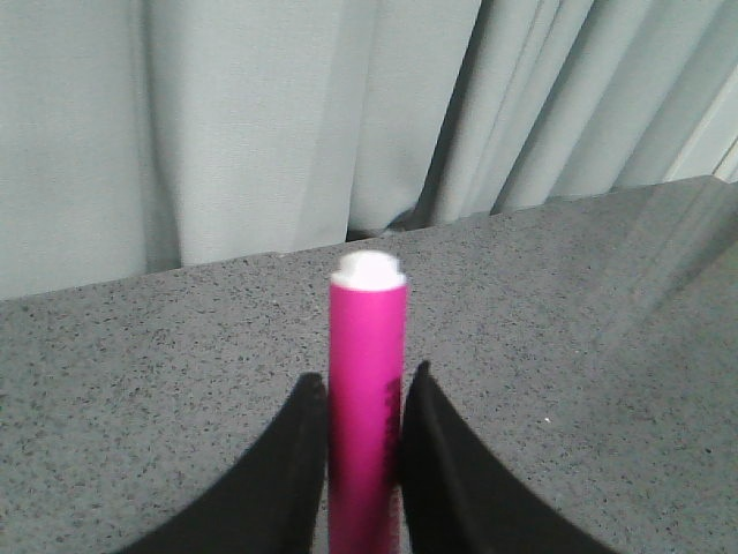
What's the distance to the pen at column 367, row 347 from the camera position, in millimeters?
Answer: 95 millimeters from the camera.
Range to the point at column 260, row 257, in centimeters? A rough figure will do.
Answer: Estimated at 39 centimeters.
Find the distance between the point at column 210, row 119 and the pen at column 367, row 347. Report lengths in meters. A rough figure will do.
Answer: 0.25 meters or so.
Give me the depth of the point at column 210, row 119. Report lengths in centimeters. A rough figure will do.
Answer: Looks like 32 centimeters.
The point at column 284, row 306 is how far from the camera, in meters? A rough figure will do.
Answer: Approximately 0.36 meters.
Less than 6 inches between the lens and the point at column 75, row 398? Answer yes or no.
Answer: no
